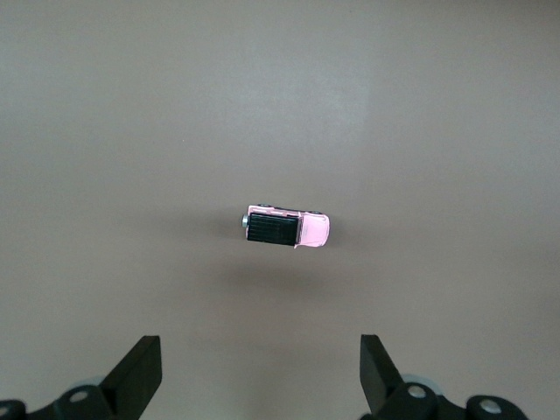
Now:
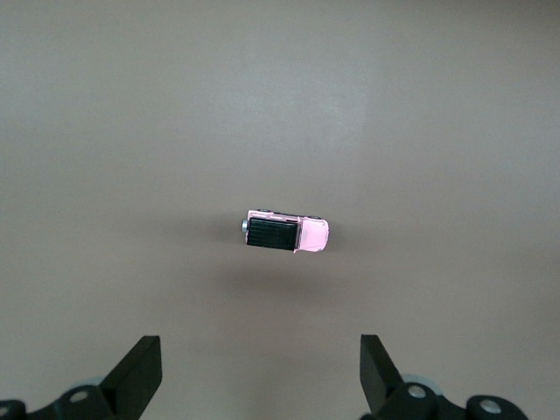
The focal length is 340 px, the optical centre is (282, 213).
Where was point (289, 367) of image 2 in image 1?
[289, 362]
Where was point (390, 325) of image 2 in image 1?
[391, 321]
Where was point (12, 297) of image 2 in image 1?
[12, 293]
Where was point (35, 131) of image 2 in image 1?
[33, 126]
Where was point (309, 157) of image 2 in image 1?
[310, 151]
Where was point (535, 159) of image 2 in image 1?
[539, 154]
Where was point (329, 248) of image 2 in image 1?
[330, 244]
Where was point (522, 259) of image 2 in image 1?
[524, 254]
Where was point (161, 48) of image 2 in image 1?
[160, 41]
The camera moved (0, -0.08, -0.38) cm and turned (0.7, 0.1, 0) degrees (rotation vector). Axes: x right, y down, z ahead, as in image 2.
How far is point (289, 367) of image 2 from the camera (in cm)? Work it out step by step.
Match in image 1: (289, 362)
Lens distortion: small
Corrected for the turn = (289, 362) rotated by (-0.7, -0.1, 0) degrees = (288, 367)
Shift in x = 288 − 289 = -1 px, too small to triangulate
Depth ≈ 57.6 cm
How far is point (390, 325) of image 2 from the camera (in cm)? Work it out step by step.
Match in image 1: (391, 321)
Lens distortion: small
Corrected for the turn = (391, 321) rotated by (-0.7, -0.1, 0) degrees = (391, 326)
Shift in x = 391 − 390 = 1 px, too small to triangulate
Depth ≈ 56.4 cm
